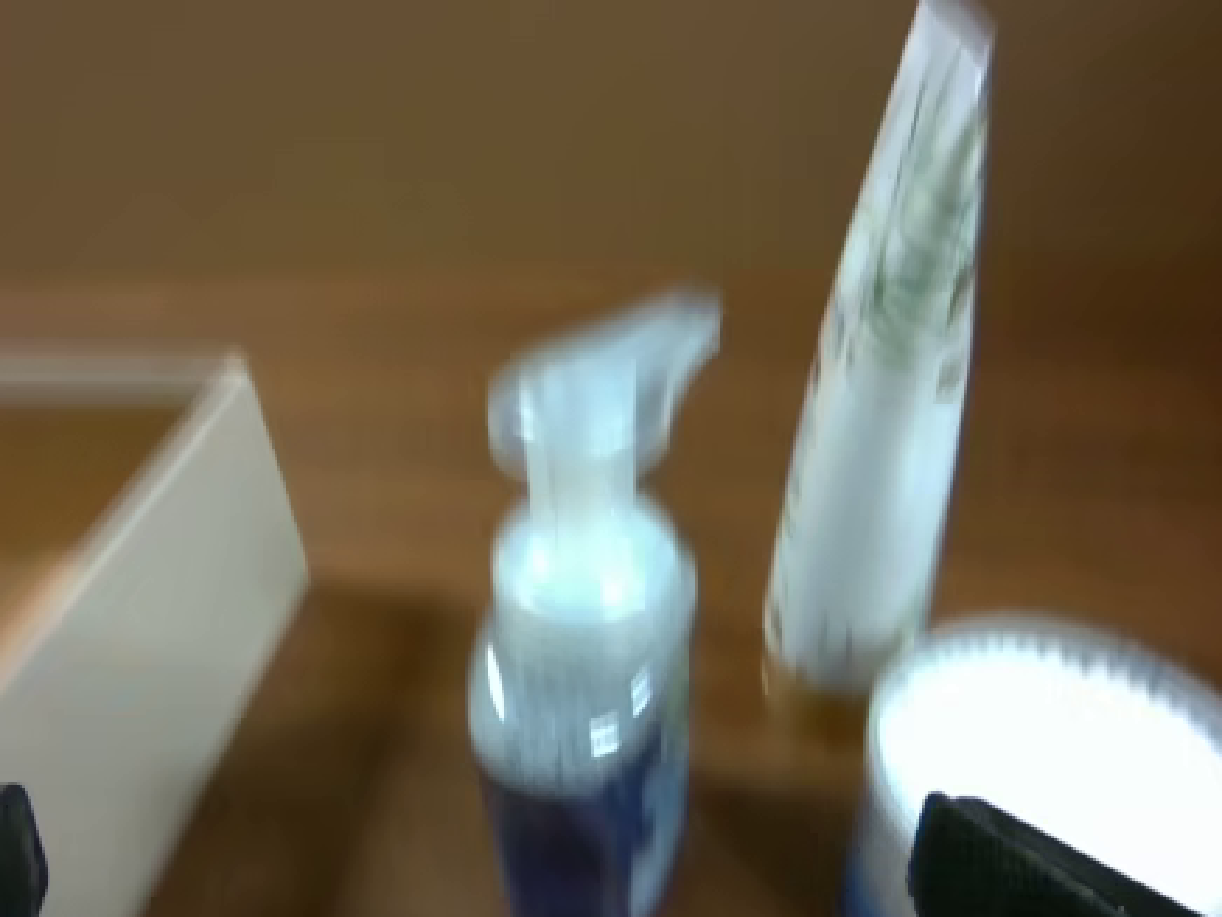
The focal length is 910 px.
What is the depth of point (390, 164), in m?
0.60
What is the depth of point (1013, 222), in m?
0.56
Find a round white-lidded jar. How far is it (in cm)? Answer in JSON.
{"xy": [1035, 716], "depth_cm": 20.8}
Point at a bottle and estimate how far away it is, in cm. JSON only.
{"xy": [581, 657], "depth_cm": 18.2}
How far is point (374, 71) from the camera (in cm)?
56.1
